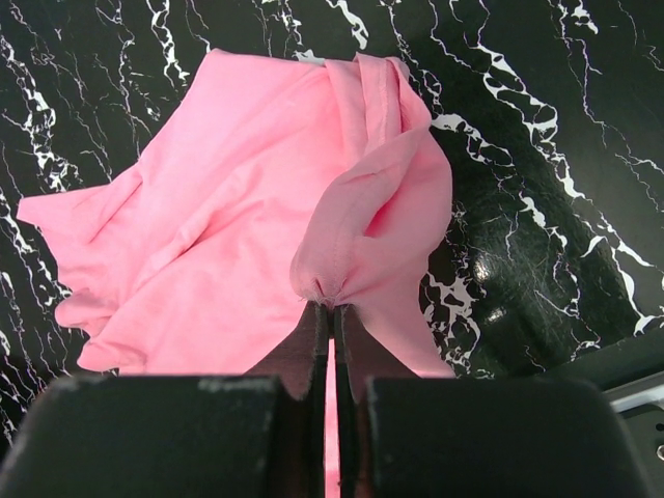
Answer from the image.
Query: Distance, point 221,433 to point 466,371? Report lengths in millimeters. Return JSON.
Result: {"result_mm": 374}
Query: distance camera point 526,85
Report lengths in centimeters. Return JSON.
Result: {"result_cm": 33.4}
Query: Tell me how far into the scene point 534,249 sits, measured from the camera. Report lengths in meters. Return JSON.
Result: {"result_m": 0.344}
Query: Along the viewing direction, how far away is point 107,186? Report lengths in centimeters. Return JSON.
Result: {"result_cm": 47.2}
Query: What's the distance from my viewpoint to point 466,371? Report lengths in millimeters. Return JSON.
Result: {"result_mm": 370}
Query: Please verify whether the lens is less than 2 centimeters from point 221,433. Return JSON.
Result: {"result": false}
